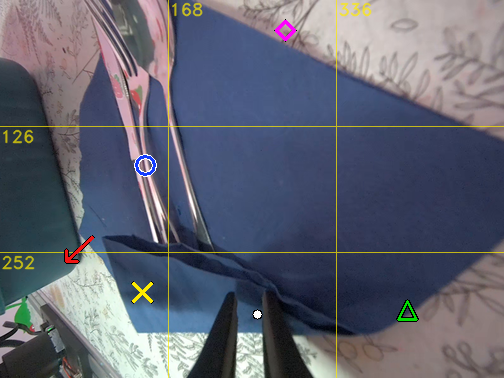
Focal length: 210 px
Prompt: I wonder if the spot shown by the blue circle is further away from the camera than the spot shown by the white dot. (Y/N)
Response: Y.

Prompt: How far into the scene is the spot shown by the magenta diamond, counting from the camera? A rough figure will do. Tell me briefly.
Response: 0.07 m from the camera.

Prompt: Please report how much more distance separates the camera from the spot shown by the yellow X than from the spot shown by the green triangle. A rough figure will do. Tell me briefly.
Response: by 0.06 m

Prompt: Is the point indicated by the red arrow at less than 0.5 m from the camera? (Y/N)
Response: Y.

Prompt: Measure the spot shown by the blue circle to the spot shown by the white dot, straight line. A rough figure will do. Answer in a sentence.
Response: My estimate is 0.10 m.

